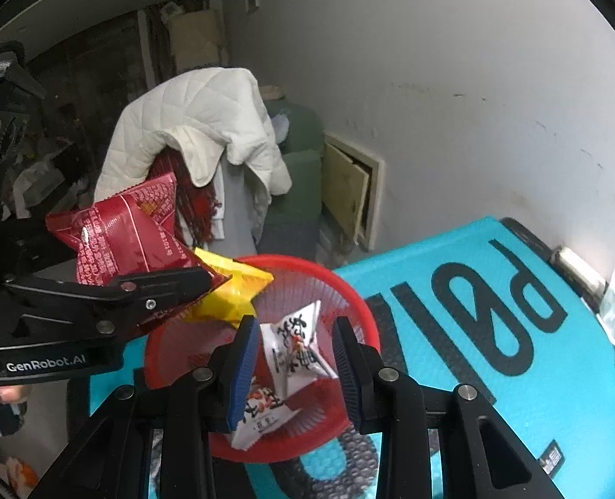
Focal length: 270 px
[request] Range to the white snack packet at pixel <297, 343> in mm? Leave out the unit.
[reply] 207
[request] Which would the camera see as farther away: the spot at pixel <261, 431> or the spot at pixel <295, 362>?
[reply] spot at pixel <295, 362>
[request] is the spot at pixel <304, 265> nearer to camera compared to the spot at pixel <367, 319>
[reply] no
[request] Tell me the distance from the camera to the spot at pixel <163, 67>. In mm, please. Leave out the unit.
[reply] 2125
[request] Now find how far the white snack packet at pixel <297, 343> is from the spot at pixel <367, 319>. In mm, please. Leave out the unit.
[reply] 59
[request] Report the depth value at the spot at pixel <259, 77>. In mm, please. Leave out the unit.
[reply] 1612
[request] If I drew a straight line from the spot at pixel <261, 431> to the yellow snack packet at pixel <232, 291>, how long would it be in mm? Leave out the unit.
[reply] 112
